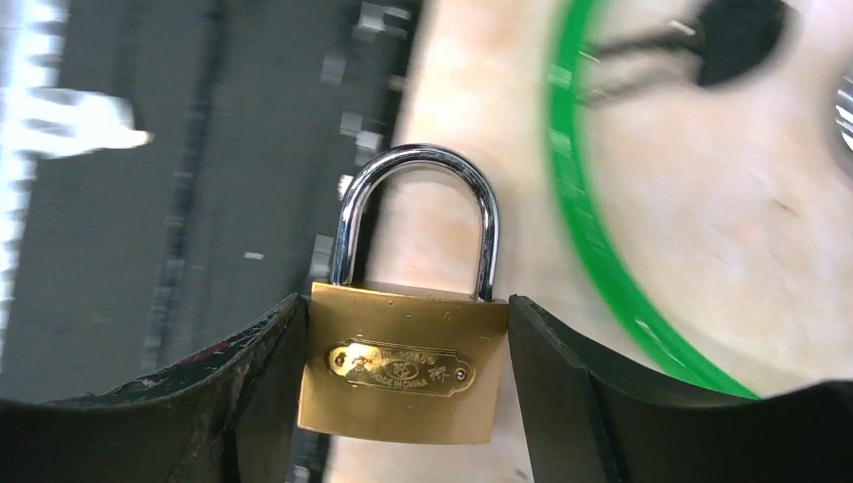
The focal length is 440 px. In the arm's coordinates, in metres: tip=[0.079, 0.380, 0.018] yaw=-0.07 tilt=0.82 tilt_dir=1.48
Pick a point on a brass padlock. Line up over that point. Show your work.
Brass padlock: at (400, 377)
Spot straight below the gripper: (415, 304)
Gap right in the image ≈ -0.005 m
Gap up in the image ≈ -0.018 m
Image right, in the arm's axes = (cos(yaw), sin(yaw)) = (cos(-0.07), sin(-0.07)) = (0.998, -0.070)
Image up, in the arm's axes = (-sin(yaw), cos(yaw)) = (0.070, 0.998)
Move = gap right × image right + gap up × image up = -0.005 × (0.998, -0.070) + (-0.018) × (0.070, 0.998) = (-0.006, -0.018) m
Target = tip + move = (0.079, 0.380) + (-0.006, -0.018) = (0.073, 0.362) m
Distance to move = √((-0.006)² + (-0.018)²) = 0.019 m
Lined up to begin with (within 0.02 m)? 0.019 < 0.02, so yes
